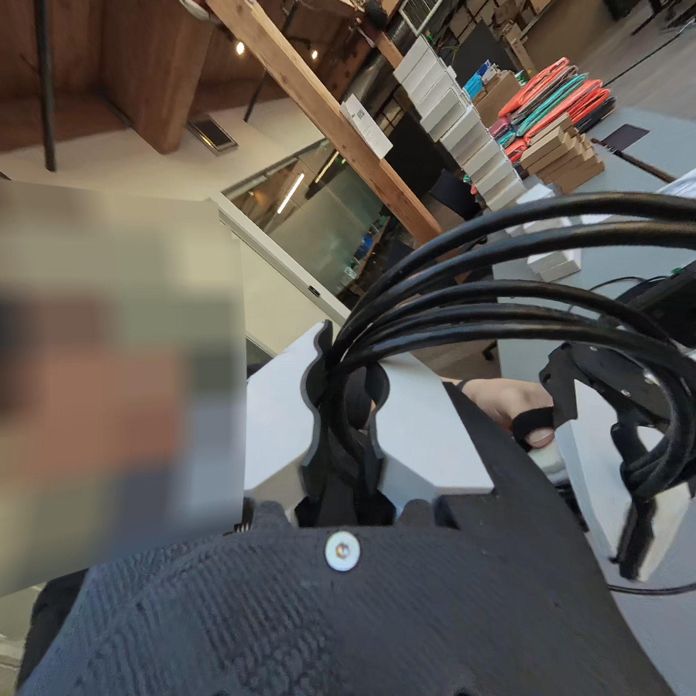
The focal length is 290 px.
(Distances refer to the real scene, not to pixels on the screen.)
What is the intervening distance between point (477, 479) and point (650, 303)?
0.215 m

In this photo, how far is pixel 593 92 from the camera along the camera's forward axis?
4.870 feet

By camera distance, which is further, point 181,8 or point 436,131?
point 181,8

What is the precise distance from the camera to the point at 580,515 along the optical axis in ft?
0.522

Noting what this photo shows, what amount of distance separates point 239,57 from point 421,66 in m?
3.547

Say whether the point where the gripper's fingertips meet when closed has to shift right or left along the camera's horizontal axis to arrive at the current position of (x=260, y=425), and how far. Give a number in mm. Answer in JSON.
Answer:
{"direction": "left", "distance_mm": 22}

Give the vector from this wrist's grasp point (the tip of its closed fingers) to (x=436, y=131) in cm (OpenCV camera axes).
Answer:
(38.7, -92.3, 111.1)

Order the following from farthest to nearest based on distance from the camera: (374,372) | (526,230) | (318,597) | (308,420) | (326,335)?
(526,230)
(326,335)
(374,372)
(308,420)
(318,597)

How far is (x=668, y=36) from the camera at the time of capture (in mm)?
3261

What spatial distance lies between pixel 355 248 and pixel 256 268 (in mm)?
1830

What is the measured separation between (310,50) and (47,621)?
667.6 centimetres

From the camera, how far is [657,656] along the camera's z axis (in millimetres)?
401

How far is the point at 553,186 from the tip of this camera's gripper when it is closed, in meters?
1.719

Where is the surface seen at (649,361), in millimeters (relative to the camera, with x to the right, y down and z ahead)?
(92, 4, 90)

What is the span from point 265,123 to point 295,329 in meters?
3.060

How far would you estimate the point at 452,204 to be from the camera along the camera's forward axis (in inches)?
96.16

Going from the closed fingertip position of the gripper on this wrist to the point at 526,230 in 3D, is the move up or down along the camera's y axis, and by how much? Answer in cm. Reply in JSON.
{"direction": "up", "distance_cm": 36.0}

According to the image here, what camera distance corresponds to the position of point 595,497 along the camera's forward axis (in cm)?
13.6

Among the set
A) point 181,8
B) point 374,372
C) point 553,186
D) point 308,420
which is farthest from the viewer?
point 181,8

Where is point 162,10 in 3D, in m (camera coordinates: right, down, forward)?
(-1.208, -2.201, 1.906)

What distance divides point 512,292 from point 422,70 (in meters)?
1.624

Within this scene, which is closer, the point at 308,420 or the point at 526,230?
the point at 308,420

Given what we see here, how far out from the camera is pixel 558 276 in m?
1.024

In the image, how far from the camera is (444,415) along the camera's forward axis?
0.268 ft

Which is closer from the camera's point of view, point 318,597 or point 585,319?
point 318,597

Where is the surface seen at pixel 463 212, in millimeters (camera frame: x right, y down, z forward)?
(963, -1122, 2427)

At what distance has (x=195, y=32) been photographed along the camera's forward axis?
6.582 feet
